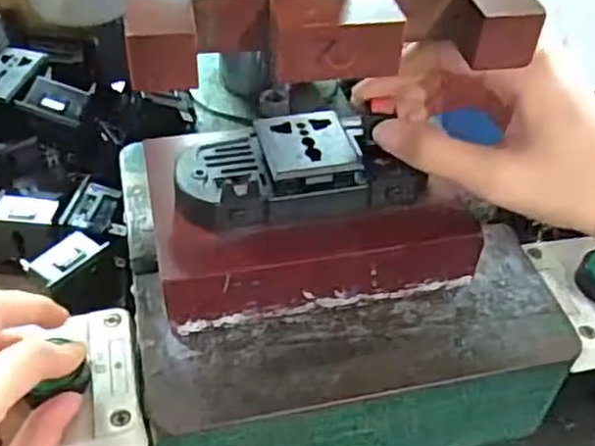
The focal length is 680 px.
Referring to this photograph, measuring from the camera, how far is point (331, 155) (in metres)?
0.29

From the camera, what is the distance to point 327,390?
0.28m

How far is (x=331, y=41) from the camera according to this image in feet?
0.73

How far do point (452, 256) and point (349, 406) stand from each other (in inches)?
3.26

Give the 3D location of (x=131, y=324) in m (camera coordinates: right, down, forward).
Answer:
(-0.075, 0.046, 0.306)

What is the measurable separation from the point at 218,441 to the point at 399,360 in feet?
0.28

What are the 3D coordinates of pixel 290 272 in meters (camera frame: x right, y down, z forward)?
(-0.003, 0.021, 0.292)

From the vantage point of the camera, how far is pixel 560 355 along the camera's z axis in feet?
1.00

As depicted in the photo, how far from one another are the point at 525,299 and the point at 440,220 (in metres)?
0.06

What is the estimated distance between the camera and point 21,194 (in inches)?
15.94

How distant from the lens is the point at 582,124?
0.27m

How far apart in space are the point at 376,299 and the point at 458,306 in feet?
0.13

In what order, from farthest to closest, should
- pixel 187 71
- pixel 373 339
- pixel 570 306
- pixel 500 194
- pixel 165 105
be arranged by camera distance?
1. pixel 165 105
2. pixel 570 306
3. pixel 373 339
4. pixel 500 194
5. pixel 187 71

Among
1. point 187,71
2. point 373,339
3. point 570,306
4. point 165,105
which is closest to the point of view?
point 187,71

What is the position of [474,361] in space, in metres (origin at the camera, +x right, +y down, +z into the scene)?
(0.077, 0.060, 0.295)

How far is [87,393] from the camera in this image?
0.28 meters

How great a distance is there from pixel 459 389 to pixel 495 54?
0.14 meters

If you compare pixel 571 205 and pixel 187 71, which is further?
pixel 571 205

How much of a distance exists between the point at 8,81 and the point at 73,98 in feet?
0.14

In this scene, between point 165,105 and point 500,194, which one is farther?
point 165,105

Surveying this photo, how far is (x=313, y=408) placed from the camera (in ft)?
0.92

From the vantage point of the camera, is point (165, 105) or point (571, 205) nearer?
point (571, 205)

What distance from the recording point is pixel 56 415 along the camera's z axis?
0.860ft
